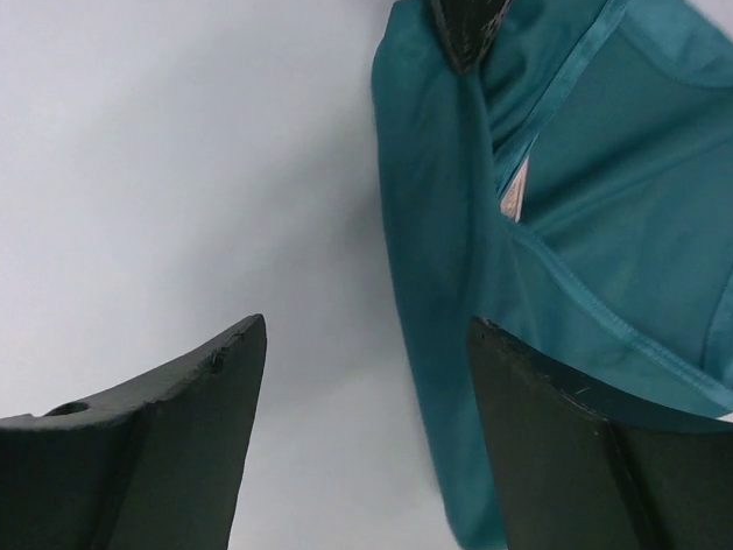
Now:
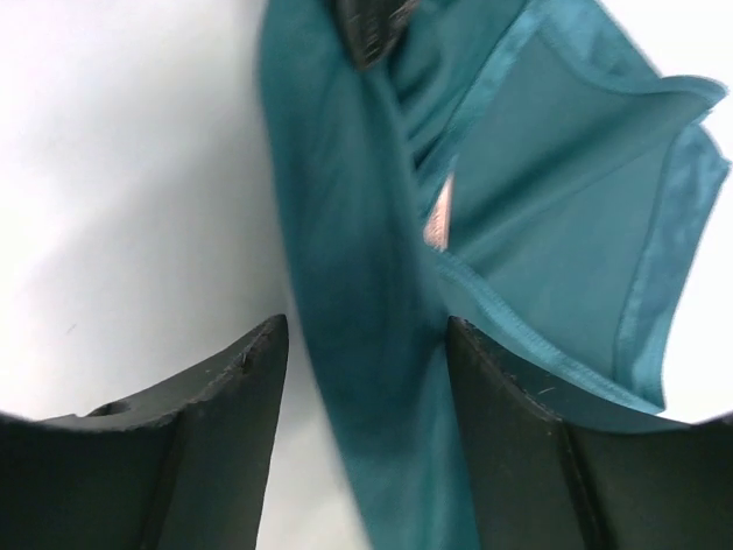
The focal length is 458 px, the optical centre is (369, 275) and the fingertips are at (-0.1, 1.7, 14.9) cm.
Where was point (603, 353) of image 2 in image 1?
[689, 338]
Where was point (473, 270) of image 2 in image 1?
[546, 241]
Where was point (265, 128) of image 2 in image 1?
[374, 122]
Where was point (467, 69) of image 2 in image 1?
[546, 71]
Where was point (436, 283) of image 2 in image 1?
[508, 249]
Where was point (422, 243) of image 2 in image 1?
[497, 214]
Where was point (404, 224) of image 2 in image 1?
[482, 196]
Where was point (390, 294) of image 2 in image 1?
[465, 254]
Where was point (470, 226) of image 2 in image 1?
[544, 203]
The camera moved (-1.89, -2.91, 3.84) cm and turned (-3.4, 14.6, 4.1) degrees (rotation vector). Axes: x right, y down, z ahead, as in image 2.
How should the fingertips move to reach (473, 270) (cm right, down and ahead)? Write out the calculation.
In image 1: (546, 241)
Lens distortion: small
With the camera's turn undone = (546, 241) rotated by (3.4, -14.6, -4.1) degrees = (419, 208)
Shift in y = 208 - 270 = -62 px
Pixels from centre = 208 - 275 = -67 px
Depth = (focal length × move down - pixels from centre × move ahead) / shift = (458 × (-2.91) - (-67) × 3.84) / (-62) = (-1332.78 - (-257.28)) / (-62) = -1075.5 / (-62) = 17.3 cm
Right of the camera = (x - centre x) × depth / focal length = (473 - 369) × 17.3 / 458 = 3.9 cm
Down from the camera = (y - centre y) × depth / focal length = (270 - 275) × 17.3 / 458 = -0.2 cm
From the fingertips = (right, down, depth) - fingertips = (3.9, -0.2, 17.3) - (-0.1, 1.7, 14.9) = (4.0, -1.9, 2.4) cm
Would closing now pinch that exact spot? no
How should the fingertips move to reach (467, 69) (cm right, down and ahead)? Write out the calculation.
In image 1: (546, 71)
Lens distortion: small
With the camera's turn undone = (546, 71) rotated by (3.4, -14.6, -4.1) degrees = (409, 43)
Shift in x = 409 - 467 = -58 px
Pixels from centre = 409 - 369 = 40 px
Depth = (focal length × move right - pixels from centre × move ahead) / shift = (458 × (-1.89) - 40 × 3.84) / (-58) = (-865.62 - 153.6) / (-58) = -1019.22 / (-58) = 17.6 cm
Right of the camera = (x - centre x) × depth / focal length = (467 - 369) × 17.6 / 458 = 3.8 cm
Down from the camera = (y - centre y) × depth / focal length = (69 - 275) × 17.6 / 458 = -7.9 cm
From the fingertips = (right, down, depth) - fingertips = (3.8, -7.9, 17.6) - (-0.1, 1.7, 14.9) = (3.9, -9.6, 2.7) cm
Would closing now pinch that exact spot? no
